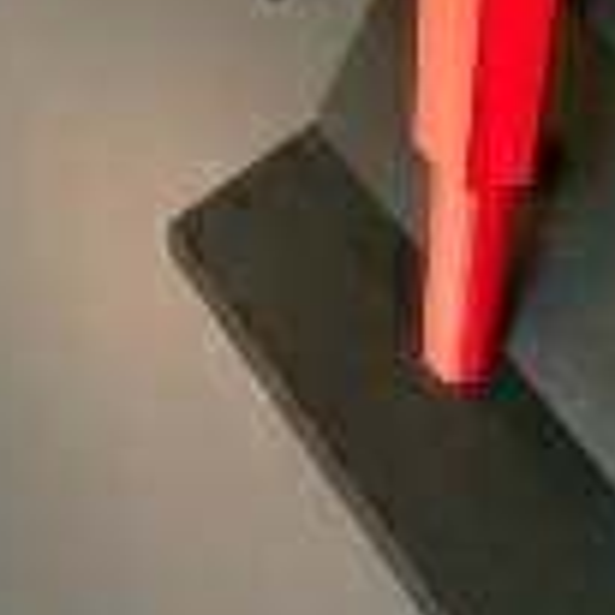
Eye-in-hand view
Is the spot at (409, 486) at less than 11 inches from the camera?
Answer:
Yes
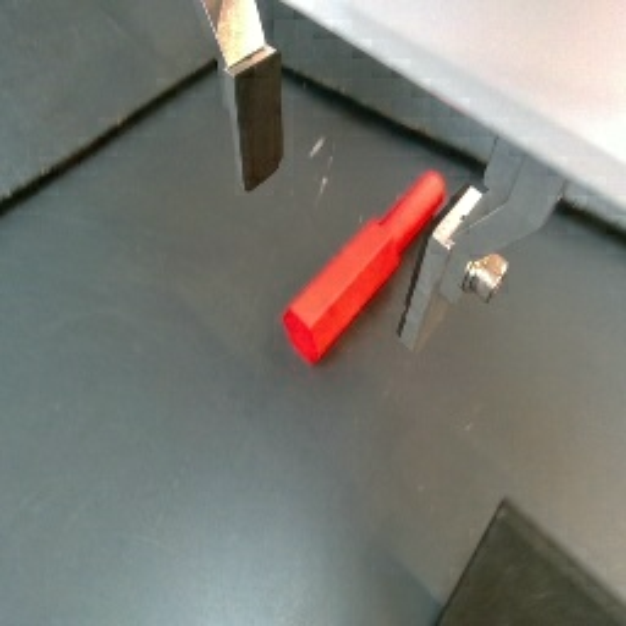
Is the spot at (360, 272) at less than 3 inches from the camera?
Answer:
No
